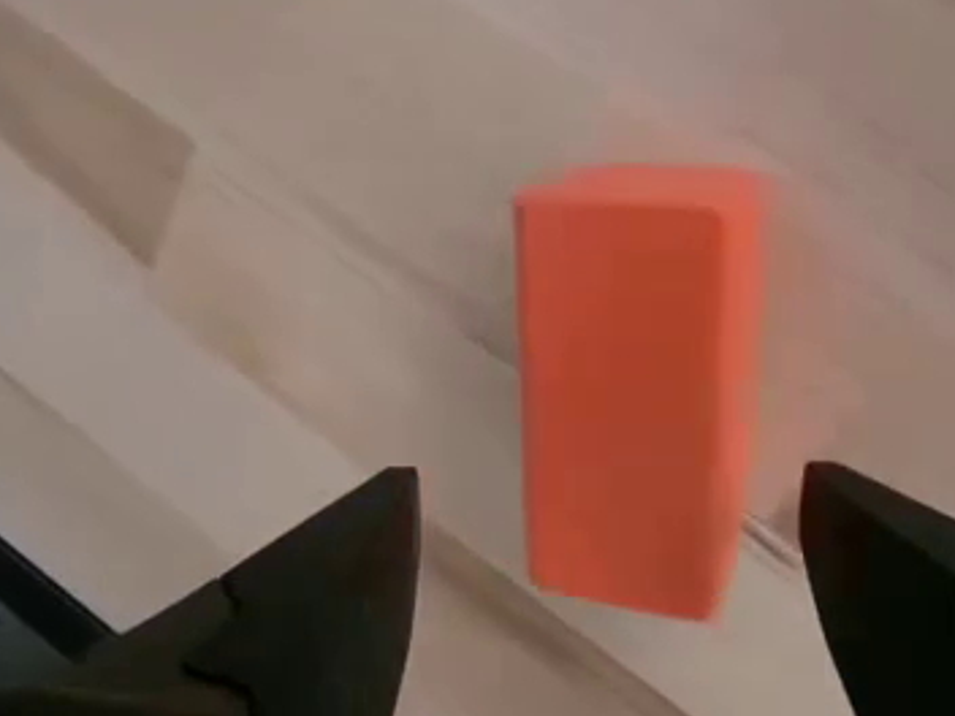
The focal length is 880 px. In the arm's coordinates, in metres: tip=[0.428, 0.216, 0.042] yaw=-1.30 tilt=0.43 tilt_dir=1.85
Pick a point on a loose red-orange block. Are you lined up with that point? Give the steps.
Loose red-orange block: pixel (633, 375)
Going straight down, the gripper lands at: (654, 457)
Offset right in the picture ≈ -0.003 m
Offset up in the picture ≈ 0.011 m
Picture right, in the arm's axes = (cos(yaw), sin(yaw)) = (cos(-1.30), sin(-1.30)) = (0.267, -0.964)
Picture up, in the arm's axes = (-sin(yaw), cos(yaw)) = (0.964, 0.267)
Move = offset right * picture right + offset up * picture up = -0.003 * (0.267, -0.964) + 0.011 * (0.964, 0.267) = (0.010, 0.006) m
Goal = tip + move = (0.428, 0.216) + (0.010, 0.006) = (0.438, 0.222) m
Distance to move = sqrt(0.010^2 + 0.006^2) = 0.012 m
Lined up (within 0.02 m)? 0.012 < 0.02, so yes
